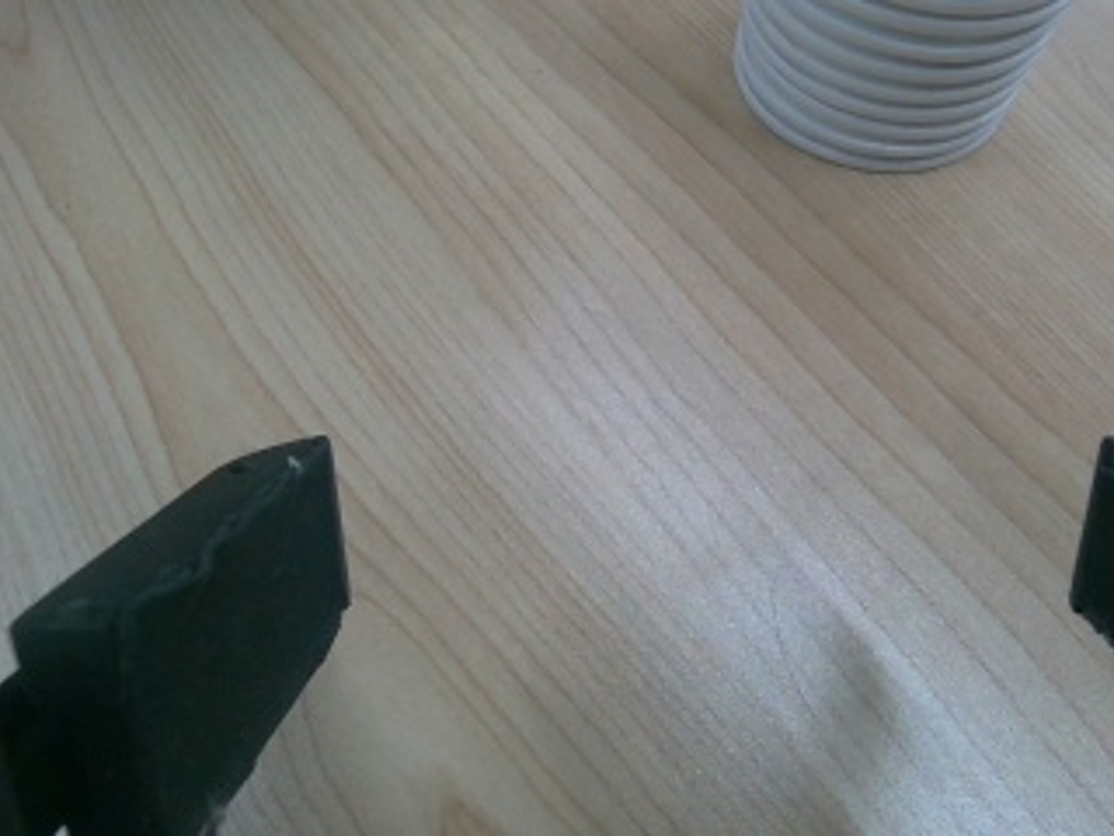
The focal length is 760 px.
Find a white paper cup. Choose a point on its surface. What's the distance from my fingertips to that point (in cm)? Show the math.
Where the fingertips would meet: pixel (698, 461), depth ≈ 11.2 cm
White paper cup: pixel (879, 78), depth ≈ 16.3 cm
Forward = object depth - fingertip depth = 16.3 - 11.2 = 5.1 cm
Right of the fingertips ≈ 4.3 cm
Down from the fingertips ≈ -8.0 cm
Straight-line distance = √(forward² + right² + down²) = √(5.1² + 4.3² + (-8.0)²) = 10.4 cm
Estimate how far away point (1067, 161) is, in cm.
19.0
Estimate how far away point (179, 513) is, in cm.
7.1
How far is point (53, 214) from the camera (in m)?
0.168
